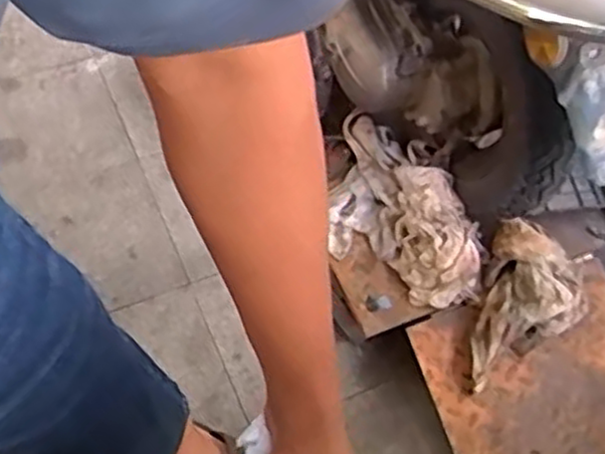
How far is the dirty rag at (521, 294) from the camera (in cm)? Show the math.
Edge pixels: (521, 217), (479, 392)
Real size ≈ 28.2 cm
Apparent size = √((521 − 479)² + (392 − 217)²) = 180 px
Focal length ≈ 740 px
Distance from the camera = focal length × real size / apparent size = 740 × 28.2 / 180 = 115.9 cm
